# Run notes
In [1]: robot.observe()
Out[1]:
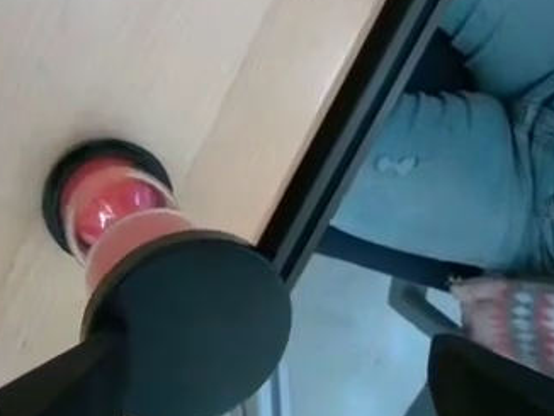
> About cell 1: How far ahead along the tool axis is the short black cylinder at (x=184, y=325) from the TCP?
About 8 mm along the axis.
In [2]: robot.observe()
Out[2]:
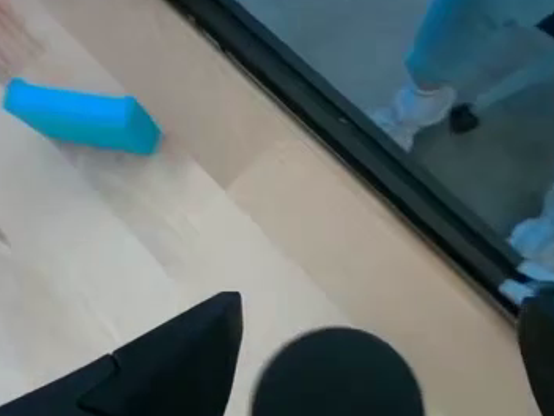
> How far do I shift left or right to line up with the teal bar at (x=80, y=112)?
I'd say 123 mm to the left.
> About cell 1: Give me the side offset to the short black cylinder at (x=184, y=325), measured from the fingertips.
19 mm to the left to line up with the short black cylinder at (x=184, y=325).
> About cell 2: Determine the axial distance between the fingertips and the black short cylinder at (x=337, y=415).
9 mm forward.
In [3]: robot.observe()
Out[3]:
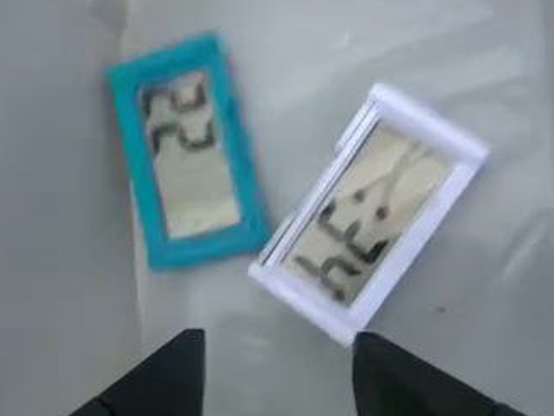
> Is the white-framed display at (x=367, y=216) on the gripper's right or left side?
I'd say right.
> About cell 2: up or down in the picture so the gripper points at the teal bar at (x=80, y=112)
Go up to aim at the teal bar at (x=80, y=112).
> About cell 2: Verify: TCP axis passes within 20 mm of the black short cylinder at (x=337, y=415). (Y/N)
N
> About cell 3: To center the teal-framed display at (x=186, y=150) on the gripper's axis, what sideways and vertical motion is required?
22 mm to the left and 30 mm up, then it's aligned.
